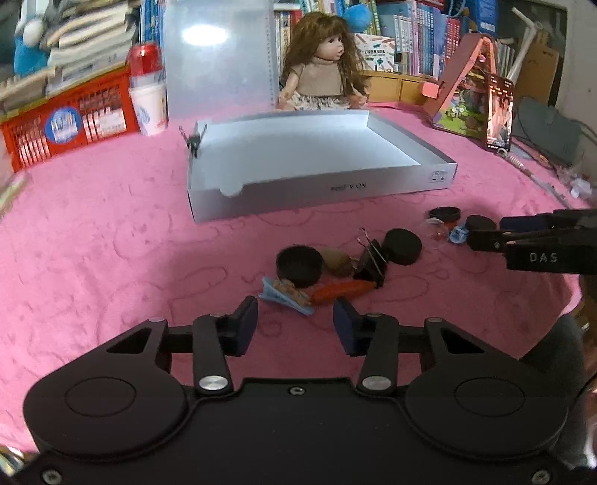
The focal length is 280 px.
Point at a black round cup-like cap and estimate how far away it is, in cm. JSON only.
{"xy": [299, 265], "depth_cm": 19.7}
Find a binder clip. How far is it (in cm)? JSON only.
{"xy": [372, 266], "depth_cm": 19.3}
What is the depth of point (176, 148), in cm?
39.0
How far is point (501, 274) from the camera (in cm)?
20.2
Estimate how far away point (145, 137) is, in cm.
44.8
